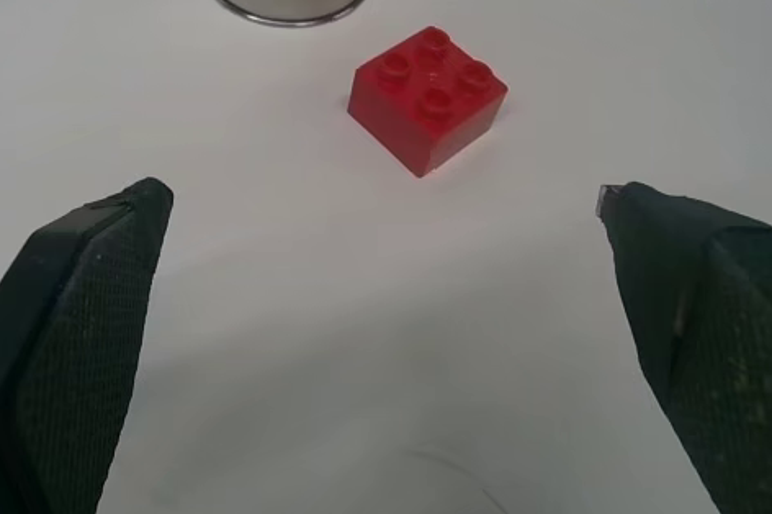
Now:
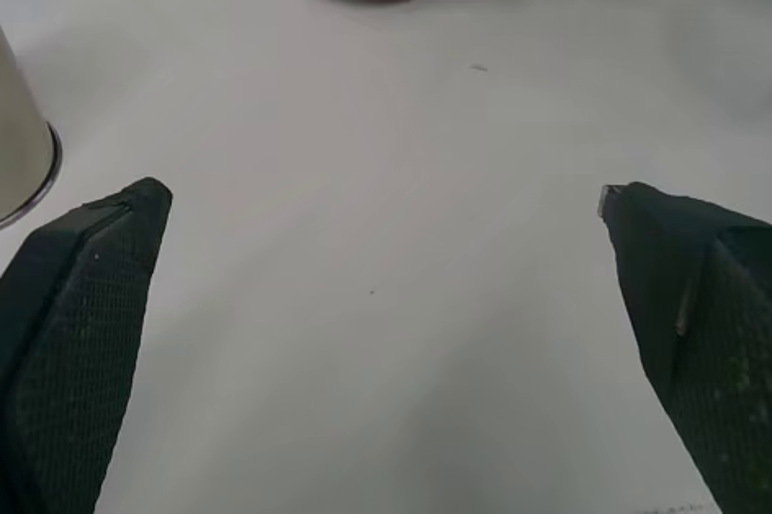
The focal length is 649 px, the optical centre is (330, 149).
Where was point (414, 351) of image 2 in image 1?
hidden
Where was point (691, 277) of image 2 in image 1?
on the gripper
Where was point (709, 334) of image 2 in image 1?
on the gripper
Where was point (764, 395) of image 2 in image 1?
on the gripper
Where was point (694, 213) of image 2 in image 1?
on the gripper
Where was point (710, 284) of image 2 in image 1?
on the gripper
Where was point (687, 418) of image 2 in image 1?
on the gripper
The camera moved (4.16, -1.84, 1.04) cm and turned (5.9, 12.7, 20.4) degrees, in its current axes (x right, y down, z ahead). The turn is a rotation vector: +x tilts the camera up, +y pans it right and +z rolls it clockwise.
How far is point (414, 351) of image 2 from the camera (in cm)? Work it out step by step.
Same point in image 1: hidden, so can't triangulate
Depth by eye ≈ 15.7 cm
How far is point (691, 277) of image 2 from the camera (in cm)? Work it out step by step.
Same point in image 1: it moves with the camera, so can't triangulate
Depth by eye ≈ 7.5 cm
